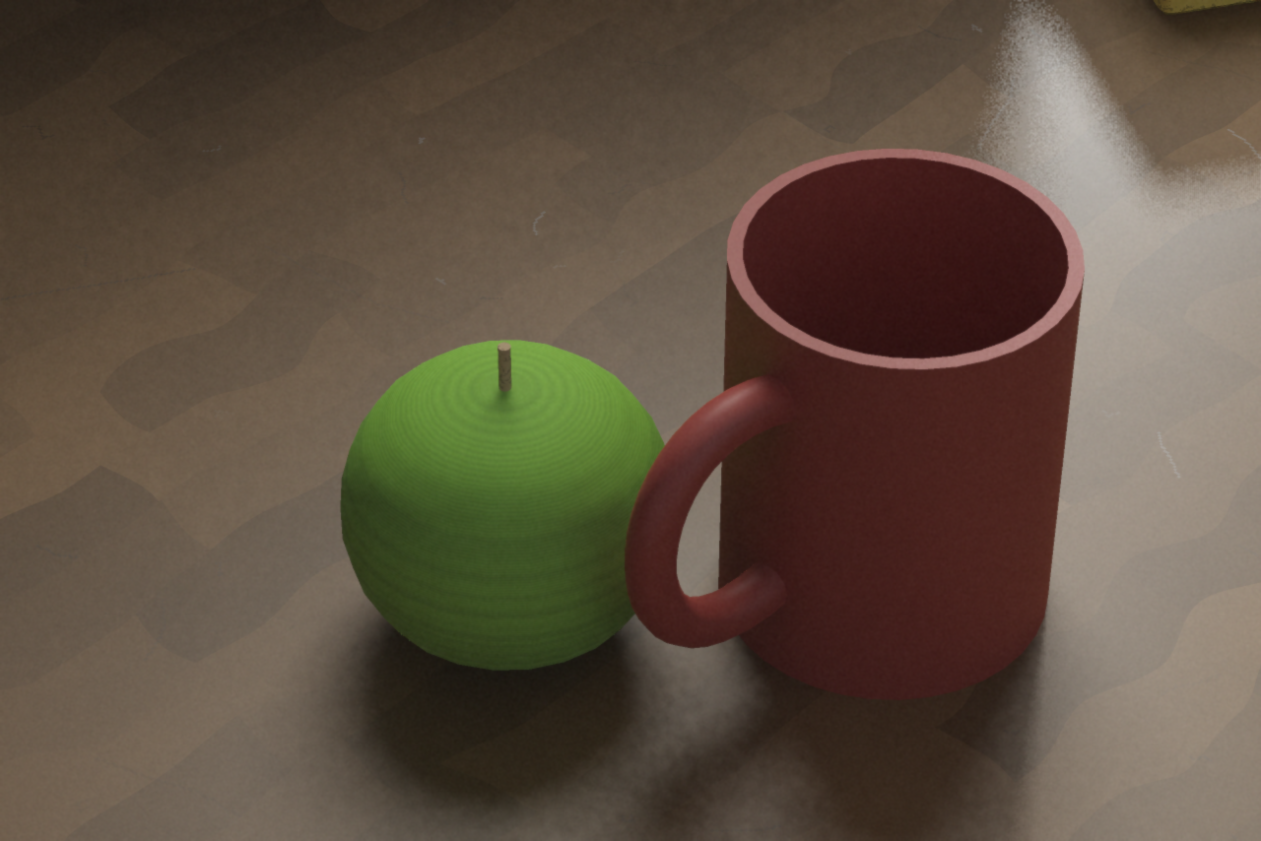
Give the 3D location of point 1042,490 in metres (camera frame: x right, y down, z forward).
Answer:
(0.080, 0.014, 0.680)

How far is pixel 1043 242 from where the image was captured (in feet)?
2.234

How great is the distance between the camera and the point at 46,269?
800mm

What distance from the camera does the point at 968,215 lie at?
69.4 centimetres

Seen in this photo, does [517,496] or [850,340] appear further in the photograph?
[850,340]

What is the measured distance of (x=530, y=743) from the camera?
2.256ft

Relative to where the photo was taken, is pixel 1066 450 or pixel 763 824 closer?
pixel 763 824

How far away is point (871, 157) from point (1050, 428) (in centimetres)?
6.6

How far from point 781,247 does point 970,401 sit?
0.063 metres

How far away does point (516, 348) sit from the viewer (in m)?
0.687

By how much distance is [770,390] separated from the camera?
65.3 centimetres

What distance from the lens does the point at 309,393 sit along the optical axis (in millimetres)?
767

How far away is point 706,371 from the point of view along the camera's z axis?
77.3 cm

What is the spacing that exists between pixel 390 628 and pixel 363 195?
0.146 meters

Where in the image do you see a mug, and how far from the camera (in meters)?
[871,456], 0.656 meters

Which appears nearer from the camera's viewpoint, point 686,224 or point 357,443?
point 357,443

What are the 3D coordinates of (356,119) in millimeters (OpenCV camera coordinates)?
(-66, -72, 844)
